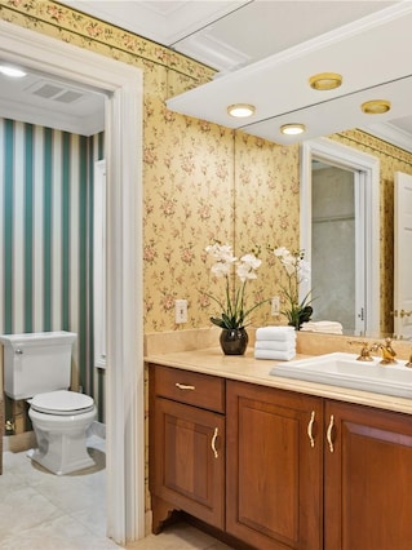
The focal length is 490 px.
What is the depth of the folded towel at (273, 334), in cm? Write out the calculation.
Edges: (255, 334), (295, 333)
Physical size ≈ 18.6 cm
Size in the image = √((295 - 255)² + (334 - 333)²) = 40 px
Distance = focal length · physical size / size in the image = 490 · 18.6 / 40 = 227.8 cm
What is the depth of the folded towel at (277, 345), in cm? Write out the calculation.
Edges: (254, 344), (295, 347)
Physical size ≈ 19.1 cm
Size in the image = √((295 - 254)² + (347 - 344)²) = 41 px
Distance = focal length · physical size / size in the image = 490 · 19.1 / 41 = 228.3 cm
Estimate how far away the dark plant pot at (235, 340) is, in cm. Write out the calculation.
Edges: (219, 340), (248, 340)
Physical size ≈ 14.4 cm
Size in the image = 248 - 219 = 29 px
Distance = focal length · physical size / size in the image = 490 · 14.4 / 29 = 243.3 cm
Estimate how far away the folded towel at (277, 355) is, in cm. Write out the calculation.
Edges: (253, 354), (295, 355)
Physical size ≈ 19.5 cm
Size in the image = √((295 - 253)² + (355 - 354)²) = 42 px
Distance = focal length · physical size / size in the image = 490 · 19.5 / 42 = 227.5 cm
